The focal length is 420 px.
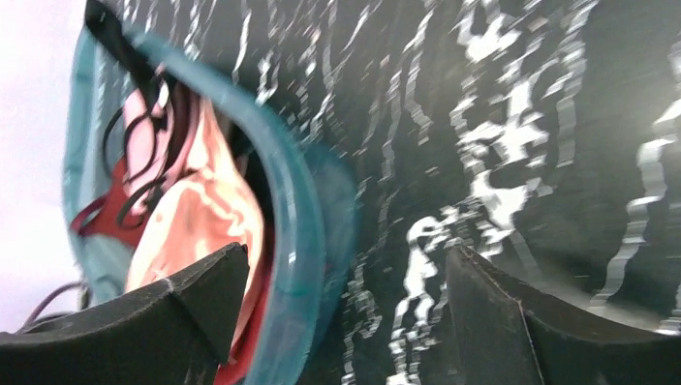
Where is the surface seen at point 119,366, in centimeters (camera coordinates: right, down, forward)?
(-3.8, 3.0, 7.3)

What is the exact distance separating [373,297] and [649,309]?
0.15m

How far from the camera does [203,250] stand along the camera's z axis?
0.30 meters

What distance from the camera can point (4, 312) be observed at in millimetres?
659

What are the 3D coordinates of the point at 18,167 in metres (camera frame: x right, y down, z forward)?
(-0.447, -0.034, 0.608)

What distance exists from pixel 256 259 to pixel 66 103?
1.621ft

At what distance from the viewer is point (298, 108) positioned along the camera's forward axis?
0.32 metres

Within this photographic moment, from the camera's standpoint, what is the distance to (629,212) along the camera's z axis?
17.4cm

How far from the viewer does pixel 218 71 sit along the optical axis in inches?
15.72

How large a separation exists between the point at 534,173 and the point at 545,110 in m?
0.03

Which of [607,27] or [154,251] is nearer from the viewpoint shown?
[607,27]

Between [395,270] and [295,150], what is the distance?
0.344 ft

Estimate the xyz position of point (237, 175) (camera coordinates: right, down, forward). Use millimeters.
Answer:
(-72, -12, 301)

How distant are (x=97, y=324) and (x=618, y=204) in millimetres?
195

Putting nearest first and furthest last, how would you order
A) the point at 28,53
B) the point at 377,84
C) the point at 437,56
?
the point at 437,56
the point at 377,84
the point at 28,53

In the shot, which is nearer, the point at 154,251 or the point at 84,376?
the point at 84,376

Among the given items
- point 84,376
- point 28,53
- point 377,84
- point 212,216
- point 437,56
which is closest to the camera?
point 84,376

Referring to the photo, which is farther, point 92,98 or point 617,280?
point 92,98

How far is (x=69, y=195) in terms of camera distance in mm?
473

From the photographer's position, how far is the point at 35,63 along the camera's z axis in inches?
22.83

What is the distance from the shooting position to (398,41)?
0.840 ft

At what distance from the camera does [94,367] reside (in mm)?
66

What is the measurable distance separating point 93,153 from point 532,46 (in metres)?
0.44
